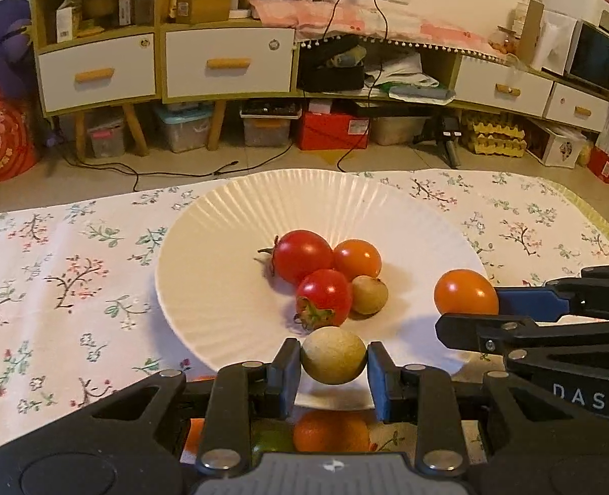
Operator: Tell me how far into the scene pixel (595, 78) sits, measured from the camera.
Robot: Approximately 1120 millimeters
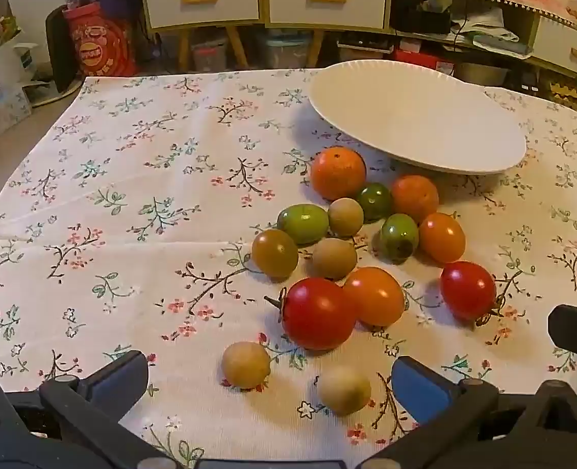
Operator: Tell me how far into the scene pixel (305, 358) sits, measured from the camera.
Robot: Approximately 207 millimeters
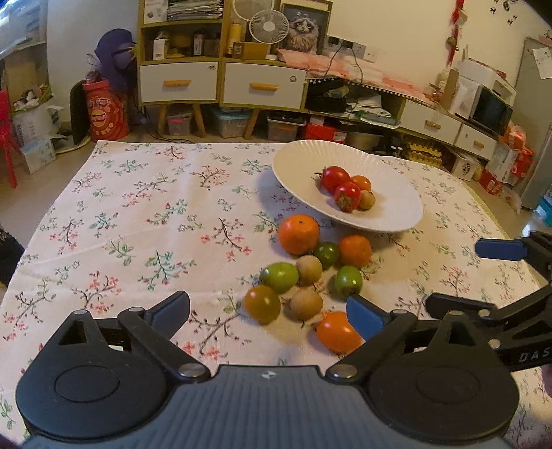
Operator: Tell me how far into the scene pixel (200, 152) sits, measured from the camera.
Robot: Approximately 394 millimeters
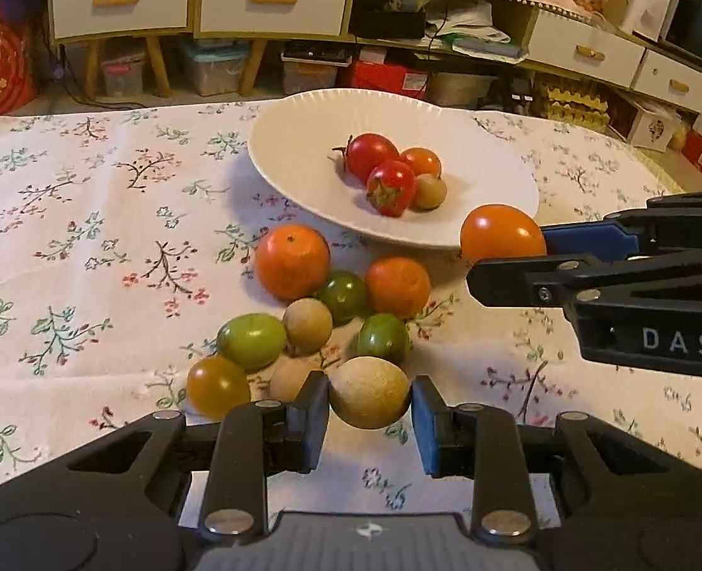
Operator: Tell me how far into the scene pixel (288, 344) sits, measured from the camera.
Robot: Approximately 246 millimeters
